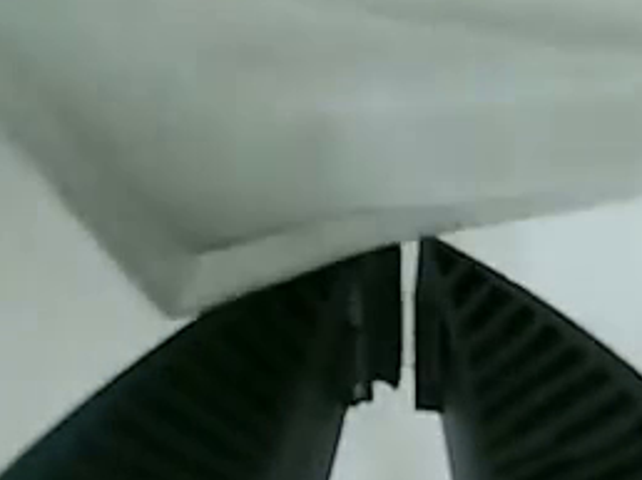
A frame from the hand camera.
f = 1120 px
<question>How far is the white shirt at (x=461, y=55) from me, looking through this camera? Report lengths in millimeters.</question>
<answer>129 millimeters</answer>
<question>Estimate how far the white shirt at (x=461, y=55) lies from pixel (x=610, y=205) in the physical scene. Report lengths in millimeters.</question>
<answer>27 millimeters</answer>
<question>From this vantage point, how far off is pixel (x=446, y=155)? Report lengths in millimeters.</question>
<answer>134 millimeters</answer>
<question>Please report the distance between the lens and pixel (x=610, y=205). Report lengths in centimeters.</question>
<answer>13.5 centimeters</answer>
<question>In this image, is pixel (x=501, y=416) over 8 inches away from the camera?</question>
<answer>No</answer>
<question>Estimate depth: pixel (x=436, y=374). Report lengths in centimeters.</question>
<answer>11.8 centimeters</answer>
